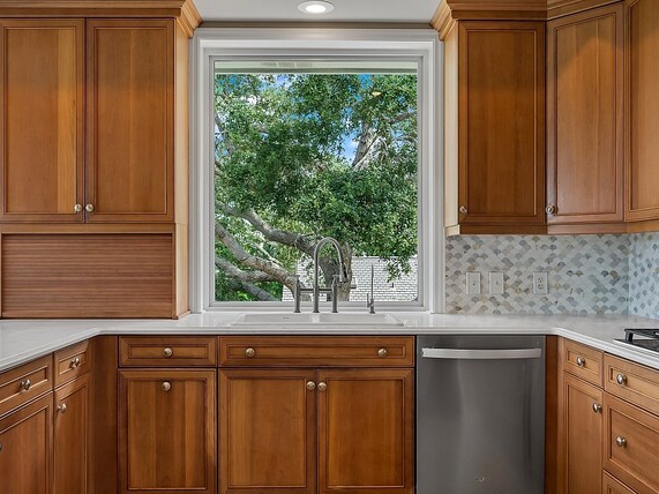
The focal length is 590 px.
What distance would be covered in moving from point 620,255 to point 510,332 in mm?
974

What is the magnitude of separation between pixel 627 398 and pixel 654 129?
112 centimetres

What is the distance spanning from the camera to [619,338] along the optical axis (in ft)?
7.37

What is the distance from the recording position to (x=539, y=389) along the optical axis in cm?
259

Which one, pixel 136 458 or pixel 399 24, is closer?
pixel 136 458

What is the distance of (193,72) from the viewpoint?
3118mm

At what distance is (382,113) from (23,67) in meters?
1.82

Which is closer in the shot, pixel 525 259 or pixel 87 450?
pixel 87 450

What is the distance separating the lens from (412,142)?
3315 mm

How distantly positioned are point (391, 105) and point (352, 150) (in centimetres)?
33

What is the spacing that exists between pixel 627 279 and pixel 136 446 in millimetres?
2555

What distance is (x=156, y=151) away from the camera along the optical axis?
2.83 meters

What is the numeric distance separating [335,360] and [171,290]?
0.91 m

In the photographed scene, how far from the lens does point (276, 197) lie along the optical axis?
3.30 metres

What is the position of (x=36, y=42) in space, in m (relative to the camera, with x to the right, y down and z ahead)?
(-1.38, -0.97, 2.80)

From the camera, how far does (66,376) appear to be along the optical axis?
7.47 feet

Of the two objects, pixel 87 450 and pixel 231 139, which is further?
pixel 231 139

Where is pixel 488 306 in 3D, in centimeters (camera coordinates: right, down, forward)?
(84, 31, 315)

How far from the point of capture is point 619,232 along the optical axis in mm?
2686

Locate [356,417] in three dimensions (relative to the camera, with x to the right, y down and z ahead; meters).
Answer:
(0.12, 0.74, 2.59)

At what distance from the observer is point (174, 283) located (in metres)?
2.90
